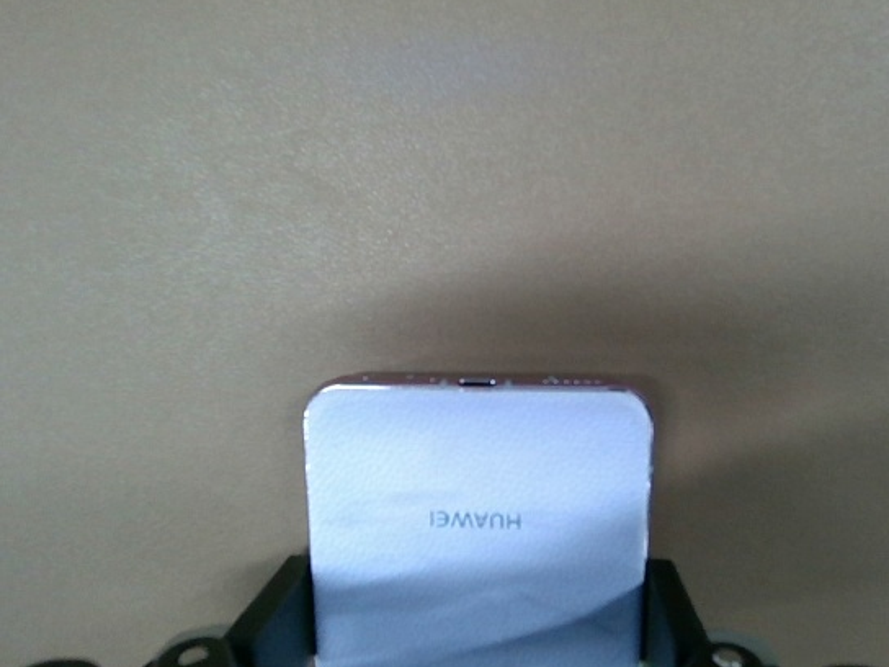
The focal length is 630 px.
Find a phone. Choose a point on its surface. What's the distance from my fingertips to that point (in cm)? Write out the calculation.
Where the fingertips would meet: pixel (485, 582), depth ≈ 16.4 cm
Phone: pixel (481, 504), depth ≈ 13.5 cm
Ahead = object depth - fingertip depth = 13.5 - 16.4 = -2.9 cm
Right of the fingertips ≈ 0.1 cm
Down from the fingertips ≈ -2.7 cm
Total distance = sqrt(ahead^2 + right^2 + down^2) = sqrt((-2.9)^2 + 0.1^2 + (-2.7)^2) = 4.0 cm
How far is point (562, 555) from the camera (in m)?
0.136
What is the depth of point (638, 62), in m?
0.141
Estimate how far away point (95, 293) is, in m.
0.145
